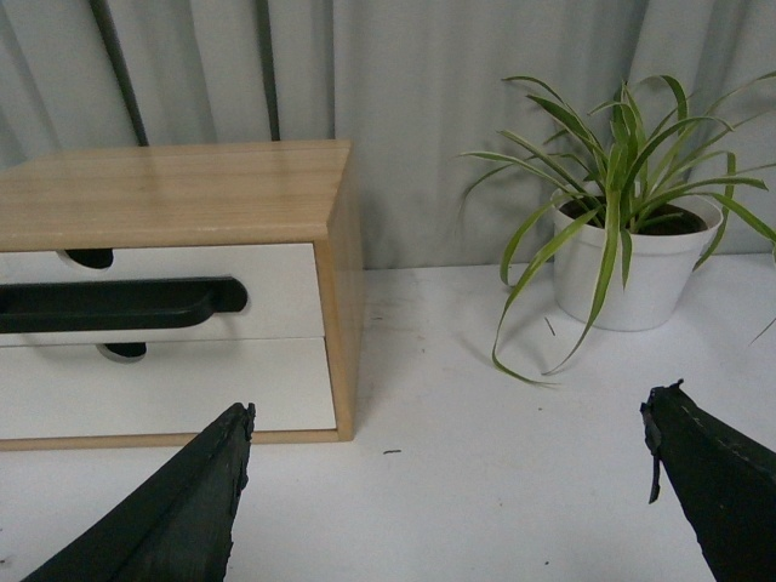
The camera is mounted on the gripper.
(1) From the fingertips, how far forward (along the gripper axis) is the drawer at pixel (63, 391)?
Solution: 23.2 centimeters
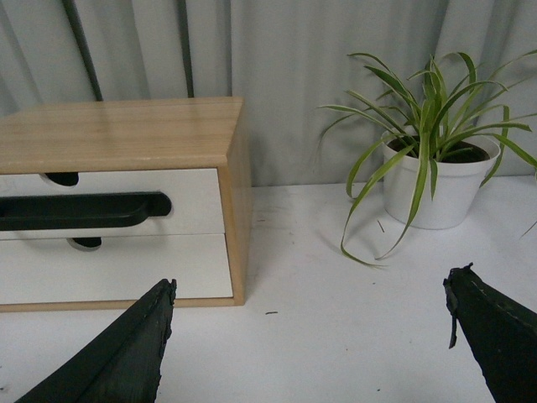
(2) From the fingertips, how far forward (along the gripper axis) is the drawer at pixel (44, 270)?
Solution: 23.1 centimeters
